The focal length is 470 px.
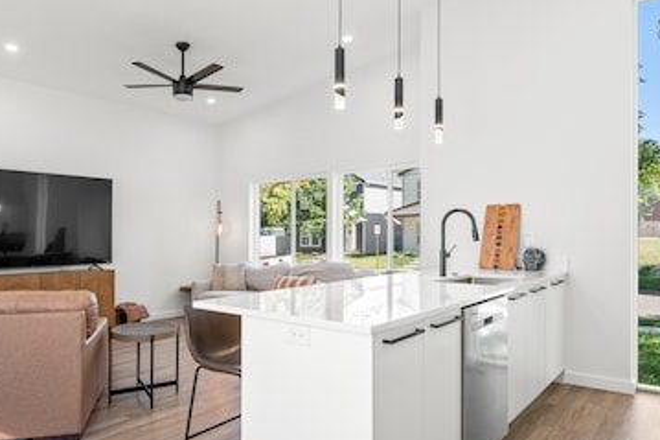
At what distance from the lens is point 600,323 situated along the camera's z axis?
3871 millimetres

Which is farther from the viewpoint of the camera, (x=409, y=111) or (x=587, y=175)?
(x=409, y=111)

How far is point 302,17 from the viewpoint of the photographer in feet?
15.2

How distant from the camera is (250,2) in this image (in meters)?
4.22

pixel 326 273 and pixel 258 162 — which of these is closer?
pixel 326 273

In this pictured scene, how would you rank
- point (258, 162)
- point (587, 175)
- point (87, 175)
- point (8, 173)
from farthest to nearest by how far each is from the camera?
1. point (258, 162)
2. point (87, 175)
3. point (8, 173)
4. point (587, 175)

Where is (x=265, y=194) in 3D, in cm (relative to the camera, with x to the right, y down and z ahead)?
(-105, -39, 729)

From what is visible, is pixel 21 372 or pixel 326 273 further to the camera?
pixel 326 273

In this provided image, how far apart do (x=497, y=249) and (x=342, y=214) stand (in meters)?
2.62

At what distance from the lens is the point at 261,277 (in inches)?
251

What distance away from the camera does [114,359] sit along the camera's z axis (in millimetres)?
4393

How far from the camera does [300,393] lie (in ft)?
5.67

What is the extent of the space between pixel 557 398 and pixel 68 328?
3.43m

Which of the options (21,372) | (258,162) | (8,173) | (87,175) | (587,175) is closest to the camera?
(21,372)

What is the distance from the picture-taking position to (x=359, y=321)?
1.61 meters

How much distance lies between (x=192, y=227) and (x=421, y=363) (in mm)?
5905

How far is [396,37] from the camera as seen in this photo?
17.8 ft

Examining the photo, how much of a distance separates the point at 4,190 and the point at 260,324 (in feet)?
15.1

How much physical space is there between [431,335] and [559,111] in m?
2.90

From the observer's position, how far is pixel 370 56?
584 centimetres

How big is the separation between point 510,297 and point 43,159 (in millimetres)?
5419

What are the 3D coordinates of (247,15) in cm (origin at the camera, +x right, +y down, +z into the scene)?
(-80, -190, 443)

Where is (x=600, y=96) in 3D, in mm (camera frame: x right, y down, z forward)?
(2057, -940, 3933)
